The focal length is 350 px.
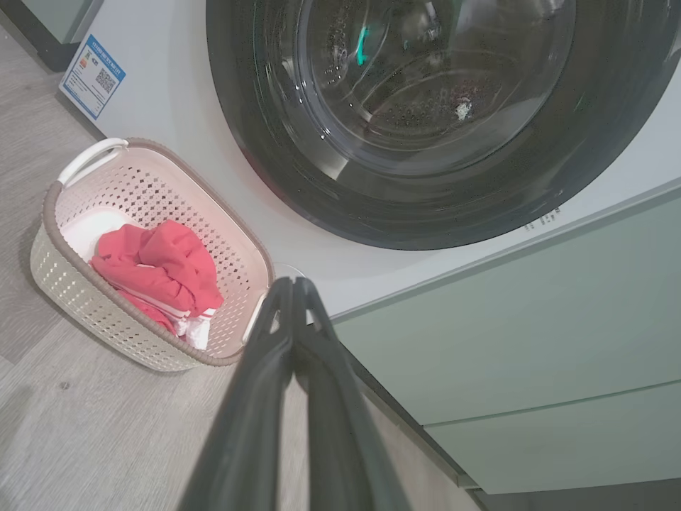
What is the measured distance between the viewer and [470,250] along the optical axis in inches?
22.24

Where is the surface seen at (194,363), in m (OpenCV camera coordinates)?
(-0.184, 0.136, 0.416)

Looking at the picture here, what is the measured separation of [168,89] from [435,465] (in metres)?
1.226

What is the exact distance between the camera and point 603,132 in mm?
410

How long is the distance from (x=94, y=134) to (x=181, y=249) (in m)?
0.293

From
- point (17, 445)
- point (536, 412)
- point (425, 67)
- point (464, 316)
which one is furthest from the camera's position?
point (536, 412)

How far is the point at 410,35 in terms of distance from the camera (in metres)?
0.441

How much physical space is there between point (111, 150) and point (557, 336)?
78.9cm

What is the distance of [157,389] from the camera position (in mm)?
481

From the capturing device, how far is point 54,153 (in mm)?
501

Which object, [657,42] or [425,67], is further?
[425,67]

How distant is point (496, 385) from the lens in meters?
0.773

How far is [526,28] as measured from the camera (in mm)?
395

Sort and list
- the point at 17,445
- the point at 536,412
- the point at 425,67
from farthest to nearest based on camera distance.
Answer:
the point at 536,412, the point at 425,67, the point at 17,445

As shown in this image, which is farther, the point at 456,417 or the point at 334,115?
the point at 456,417

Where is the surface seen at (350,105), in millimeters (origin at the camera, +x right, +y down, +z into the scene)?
(13, -211, 497)

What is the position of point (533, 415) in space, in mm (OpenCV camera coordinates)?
(445, 370, 818)

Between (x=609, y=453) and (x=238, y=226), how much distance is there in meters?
1.026

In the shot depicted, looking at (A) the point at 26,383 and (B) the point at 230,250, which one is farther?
(B) the point at 230,250

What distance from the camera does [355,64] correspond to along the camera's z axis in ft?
1.553

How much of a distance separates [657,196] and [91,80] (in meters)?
0.837

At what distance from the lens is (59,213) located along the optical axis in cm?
39.7

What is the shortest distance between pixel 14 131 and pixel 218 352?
45.1cm
